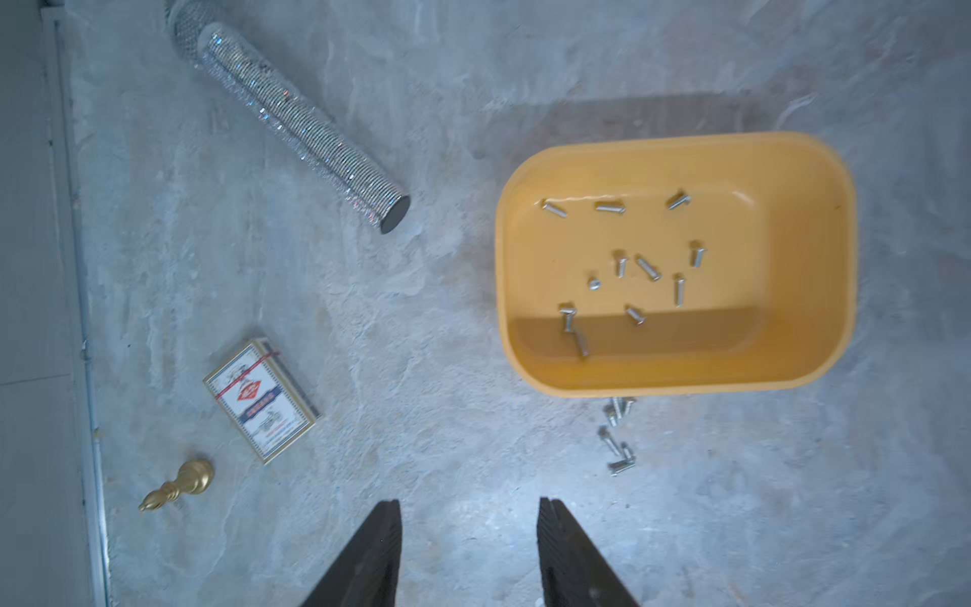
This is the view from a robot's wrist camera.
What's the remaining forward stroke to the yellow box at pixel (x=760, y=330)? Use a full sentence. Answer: The forward offset of the yellow box at pixel (x=760, y=330) from the gripper's fingertips along the gripper's axis is 18.7 centimeters.
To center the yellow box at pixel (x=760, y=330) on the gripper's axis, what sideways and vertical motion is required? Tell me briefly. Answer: Move 24.1 centimeters right and 5.3 centimeters down.
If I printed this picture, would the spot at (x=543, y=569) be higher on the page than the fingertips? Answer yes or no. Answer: No.
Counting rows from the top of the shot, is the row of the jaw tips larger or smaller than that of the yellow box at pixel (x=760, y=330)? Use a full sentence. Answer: The row number is larger for the jaw tips.
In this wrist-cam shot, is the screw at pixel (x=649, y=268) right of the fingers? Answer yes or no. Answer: yes
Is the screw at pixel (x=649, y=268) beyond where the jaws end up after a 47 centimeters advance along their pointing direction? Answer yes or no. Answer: no
